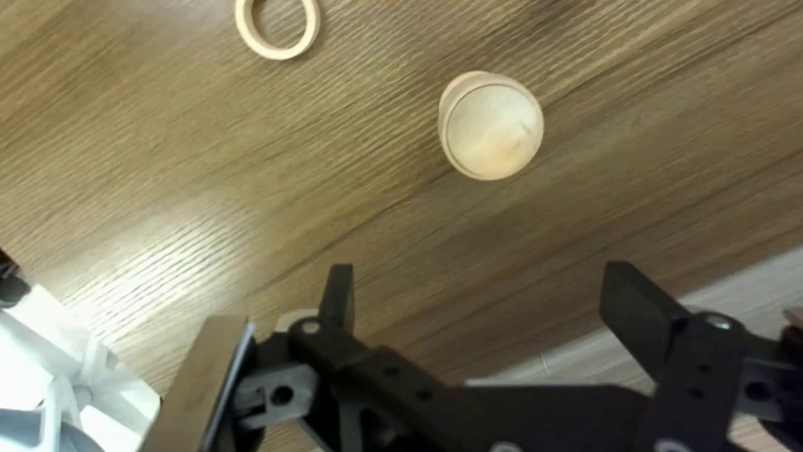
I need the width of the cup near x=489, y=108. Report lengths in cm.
Best guess: 5.0 cm.
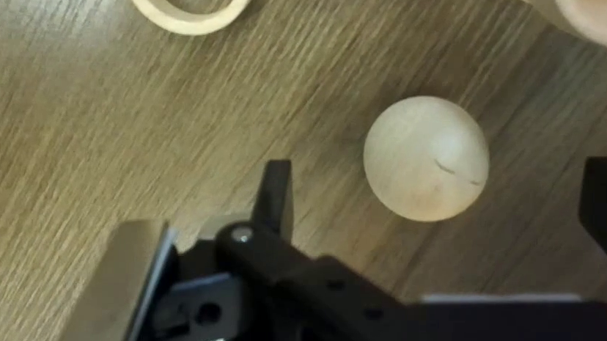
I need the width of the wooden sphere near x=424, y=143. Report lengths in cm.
Best guess: 4.1 cm.
